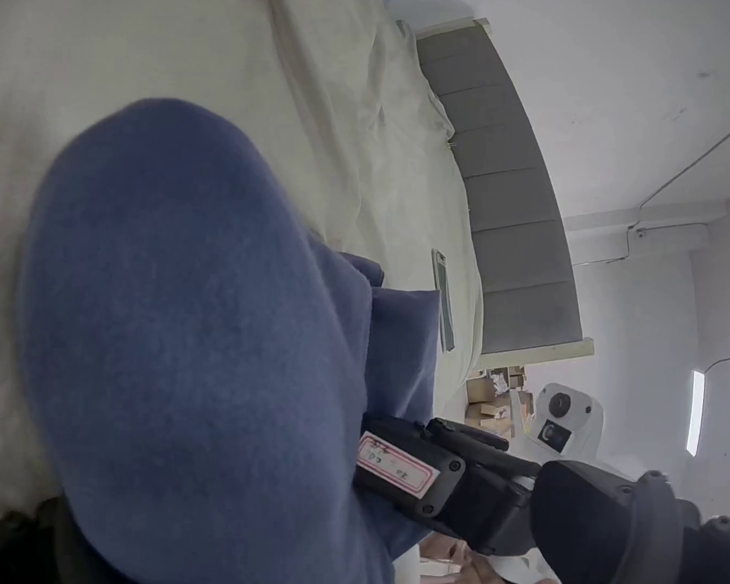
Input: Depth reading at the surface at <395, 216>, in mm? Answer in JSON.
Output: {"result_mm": 312}
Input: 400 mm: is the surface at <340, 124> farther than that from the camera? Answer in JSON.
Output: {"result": false}
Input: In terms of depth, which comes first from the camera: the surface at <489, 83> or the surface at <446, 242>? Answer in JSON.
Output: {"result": "surface at <446, 242>"}
